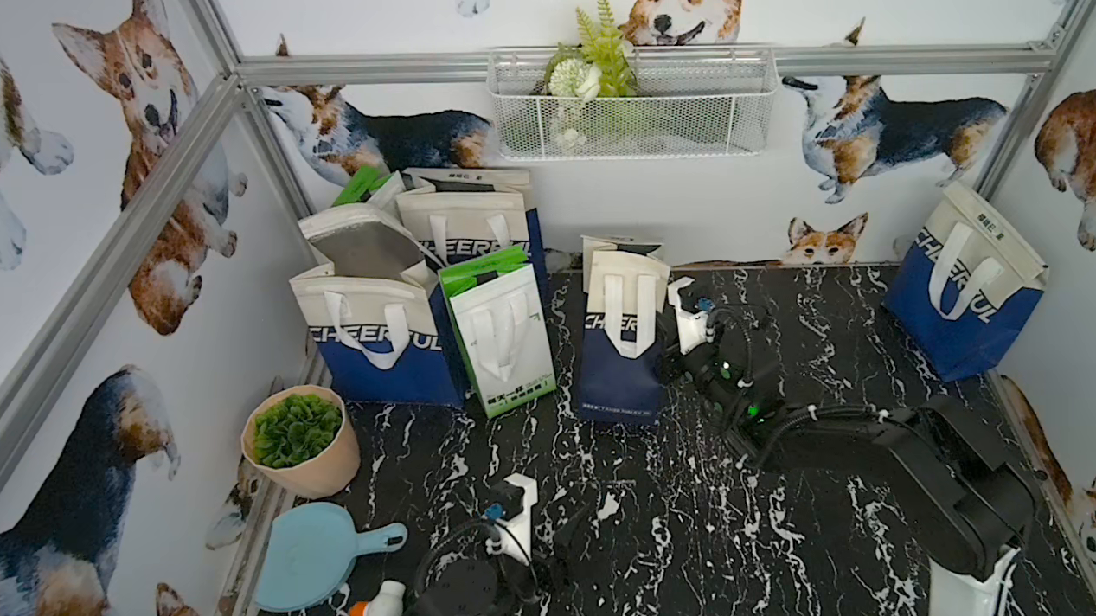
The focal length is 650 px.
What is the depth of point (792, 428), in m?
0.70
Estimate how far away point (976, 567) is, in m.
0.52
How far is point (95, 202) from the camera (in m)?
0.72
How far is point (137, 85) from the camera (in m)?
0.76
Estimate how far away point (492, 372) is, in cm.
92.3
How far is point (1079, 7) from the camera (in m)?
0.89
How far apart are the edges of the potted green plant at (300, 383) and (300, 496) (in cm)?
15.8
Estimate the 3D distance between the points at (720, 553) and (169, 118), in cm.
91.5
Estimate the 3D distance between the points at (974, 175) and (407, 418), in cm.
104.4
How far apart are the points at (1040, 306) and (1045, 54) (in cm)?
36.7
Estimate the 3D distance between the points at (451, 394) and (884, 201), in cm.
83.0
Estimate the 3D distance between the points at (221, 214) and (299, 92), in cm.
22.3
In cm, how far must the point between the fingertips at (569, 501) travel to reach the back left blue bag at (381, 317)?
35.9
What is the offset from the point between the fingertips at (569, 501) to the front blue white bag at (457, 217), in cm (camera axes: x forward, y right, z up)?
19.7, -18.7, 38.2
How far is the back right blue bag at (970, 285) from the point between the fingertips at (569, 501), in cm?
68.0
